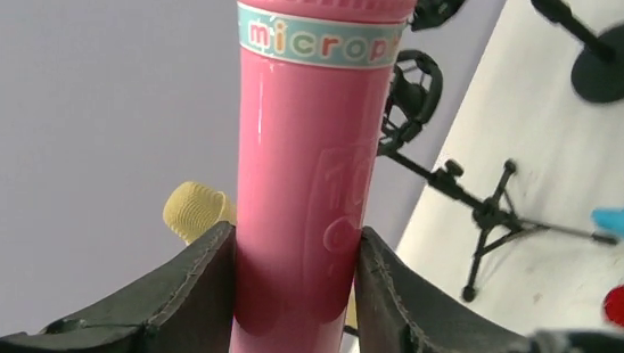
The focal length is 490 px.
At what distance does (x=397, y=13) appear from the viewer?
96 mm

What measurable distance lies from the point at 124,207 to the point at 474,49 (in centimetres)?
61.8

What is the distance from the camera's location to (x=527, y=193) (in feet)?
2.032

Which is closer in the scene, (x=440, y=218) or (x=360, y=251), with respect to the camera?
(x=360, y=251)

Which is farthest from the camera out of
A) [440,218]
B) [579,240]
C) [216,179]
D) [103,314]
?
[440,218]

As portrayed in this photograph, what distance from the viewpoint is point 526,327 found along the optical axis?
1.763 ft

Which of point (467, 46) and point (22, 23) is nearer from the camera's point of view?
point (22, 23)

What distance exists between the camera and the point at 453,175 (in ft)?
1.746

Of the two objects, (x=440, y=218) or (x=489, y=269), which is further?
(x=440, y=218)

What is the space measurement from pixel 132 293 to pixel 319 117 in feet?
0.160

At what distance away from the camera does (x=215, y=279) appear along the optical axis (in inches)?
4.35

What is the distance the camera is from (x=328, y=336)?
0.131 metres

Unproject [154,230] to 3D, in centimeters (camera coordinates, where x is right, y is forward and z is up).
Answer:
(-21.0, 65.5, -7.2)

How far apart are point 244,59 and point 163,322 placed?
5.6 cm

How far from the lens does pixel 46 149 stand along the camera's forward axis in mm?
587

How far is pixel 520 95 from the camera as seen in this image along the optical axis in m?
0.709

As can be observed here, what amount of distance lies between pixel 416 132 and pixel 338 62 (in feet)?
0.963

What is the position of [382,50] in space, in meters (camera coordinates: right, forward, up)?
(0.014, 0.099, 0.025)

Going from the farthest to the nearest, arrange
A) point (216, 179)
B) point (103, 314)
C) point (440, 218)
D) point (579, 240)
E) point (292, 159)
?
1. point (440, 218)
2. point (216, 179)
3. point (579, 240)
4. point (292, 159)
5. point (103, 314)

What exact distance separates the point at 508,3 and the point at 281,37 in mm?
856

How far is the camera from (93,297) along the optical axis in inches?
24.81

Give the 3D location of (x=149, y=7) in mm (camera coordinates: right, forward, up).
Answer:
(-205, 621, 214)

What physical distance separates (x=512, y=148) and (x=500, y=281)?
0.191m
